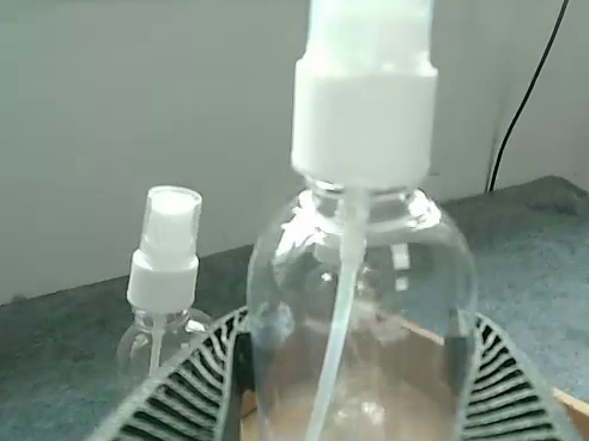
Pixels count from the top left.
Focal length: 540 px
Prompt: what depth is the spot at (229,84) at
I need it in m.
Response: Around 0.410 m

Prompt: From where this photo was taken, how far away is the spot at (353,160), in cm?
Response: Around 8.2 cm

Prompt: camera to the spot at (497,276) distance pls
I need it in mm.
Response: Around 390 mm

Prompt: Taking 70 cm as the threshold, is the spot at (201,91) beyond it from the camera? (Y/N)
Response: N

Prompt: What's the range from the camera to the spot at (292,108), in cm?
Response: Around 43.4 cm

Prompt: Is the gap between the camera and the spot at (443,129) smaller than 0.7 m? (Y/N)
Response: Y

